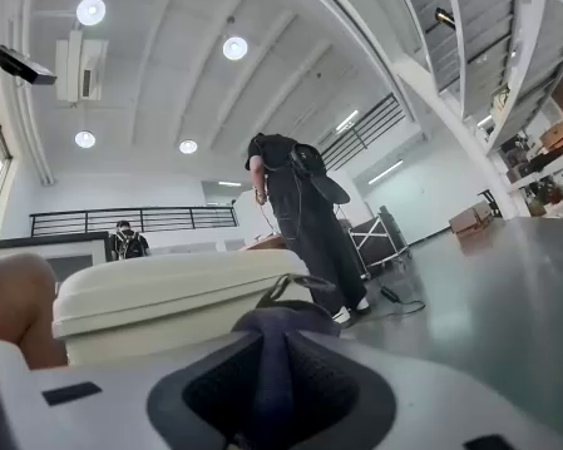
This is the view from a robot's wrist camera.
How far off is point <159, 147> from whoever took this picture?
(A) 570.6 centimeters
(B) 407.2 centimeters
A

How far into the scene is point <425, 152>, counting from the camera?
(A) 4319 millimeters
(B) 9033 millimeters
A

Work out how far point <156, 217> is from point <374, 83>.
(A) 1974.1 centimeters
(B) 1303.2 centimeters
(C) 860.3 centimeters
C

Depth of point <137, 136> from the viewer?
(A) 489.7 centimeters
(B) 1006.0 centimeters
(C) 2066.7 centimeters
A

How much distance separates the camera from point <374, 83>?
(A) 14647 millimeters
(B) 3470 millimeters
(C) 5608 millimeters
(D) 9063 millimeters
C

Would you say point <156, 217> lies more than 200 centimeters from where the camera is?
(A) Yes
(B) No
A

